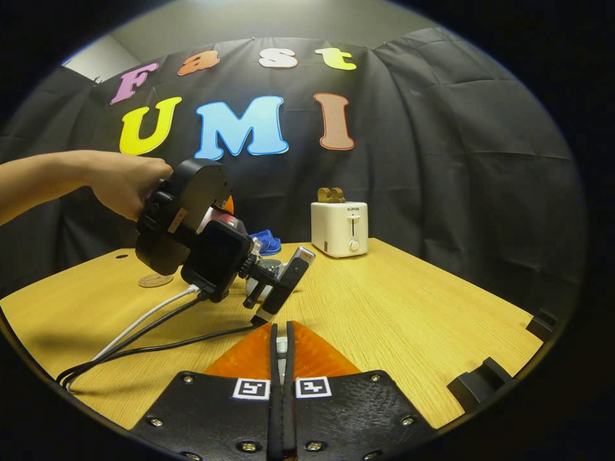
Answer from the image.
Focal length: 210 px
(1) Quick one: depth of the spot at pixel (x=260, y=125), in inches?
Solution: 26.3
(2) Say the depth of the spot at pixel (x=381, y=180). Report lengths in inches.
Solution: 30.8
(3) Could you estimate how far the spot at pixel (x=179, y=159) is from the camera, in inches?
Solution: 24.5
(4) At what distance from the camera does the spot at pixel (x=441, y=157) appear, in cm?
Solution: 60.9
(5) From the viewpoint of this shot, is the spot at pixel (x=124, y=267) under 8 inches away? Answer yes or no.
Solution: no
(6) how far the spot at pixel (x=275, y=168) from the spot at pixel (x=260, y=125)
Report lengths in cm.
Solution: 20.9
